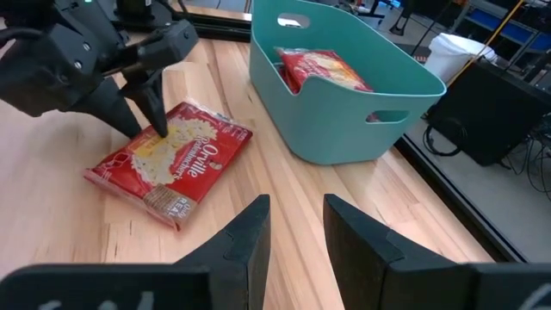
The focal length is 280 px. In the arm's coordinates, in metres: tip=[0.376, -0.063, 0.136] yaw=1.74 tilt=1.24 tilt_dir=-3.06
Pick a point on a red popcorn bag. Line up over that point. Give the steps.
Red popcorn bag: at (161, 172)
Where the gripper would land: below the picture
Error right in the picture ≈ -0.092 m
Error up in the picture ≈ 0.127 m
Picture right, in the arm's axes = (cos(yaw), sin(yaw)) = (cos(1.74), sin(1.74)) = (-0.168, 0.986)
Picture up, in the arm's axes = (-sin(yaw), cos(yaw)) = (-0.986, -0.168)
Move = error right * picture right + error up * picture up = -0.092 * (-0.168, 0.986) + 0.127 * (-0.986, -0.168) = (-0.110, -0.112) m
Goal = tip + move = (0.376, -0.063) + (-0.110, -0.112) = (0.266, -0.175) m
Distance to move = sqrt((-0.110)^2 + (-0.112)^2) = 0.157 m
Lined up to begin with (within 0.02 m)? 0.157 >= 0.02, so no
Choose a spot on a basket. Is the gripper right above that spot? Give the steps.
Basket: at (328, 133)
Where the gripper would land: below the picture
Error right in the picture ≈ 0.071 m
Error up in the picture ≈ 0.183 m
Picture right, in the arm's axes = (cos(yaw), sin(yaw)) = (cos(1.74), sin(1.74)) = (-0.168, 0.986)
Picture up, in the arm's axes = (-sin(yaw), cos(yaw)) = (-0.986, -0.168)
Move = error right * picture right + error up * picture up = 0.071 * (-0.168, 0.986) + 0.183 * (-0.986, -0.168) = (-0.192, 0.039) m
Goal = tip + move = (0.376, -0.063) + (-0.192, 0.039) = (0.184, -0.024) m
Distance to move = sqrt((-0.192)^2 + 0.039^2) = 0.196 m
Lined up (within 0.02 m)? 0.196 >= 0.02, so no
